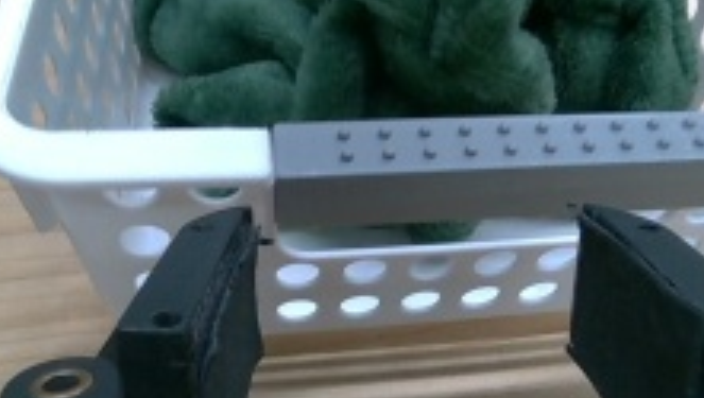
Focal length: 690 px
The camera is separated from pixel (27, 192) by 11.0cm.
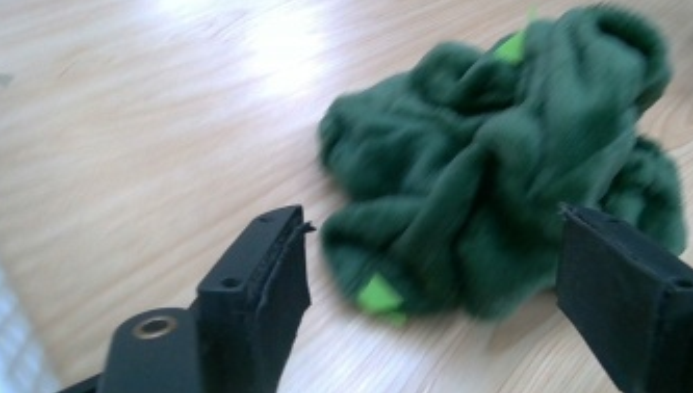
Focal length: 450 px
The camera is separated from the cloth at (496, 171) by 15.3cm.
